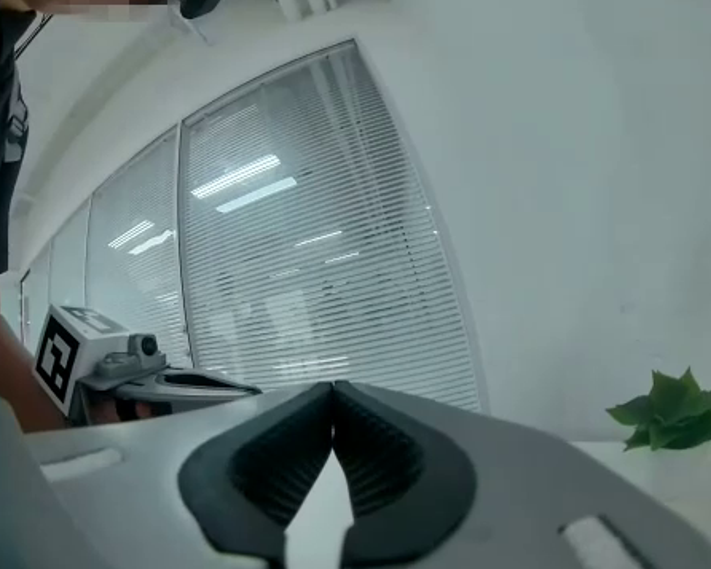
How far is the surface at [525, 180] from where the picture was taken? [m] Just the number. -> 0.691
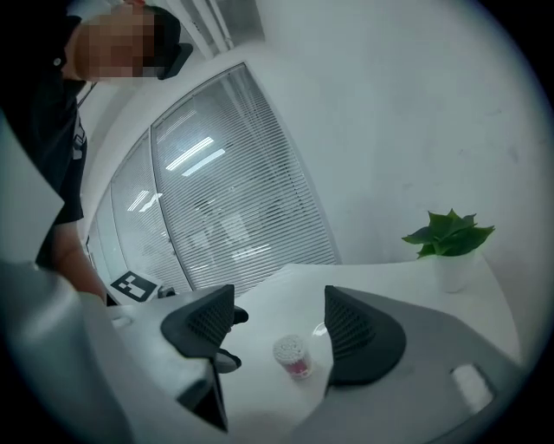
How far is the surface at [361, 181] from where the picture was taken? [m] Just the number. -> 0.653
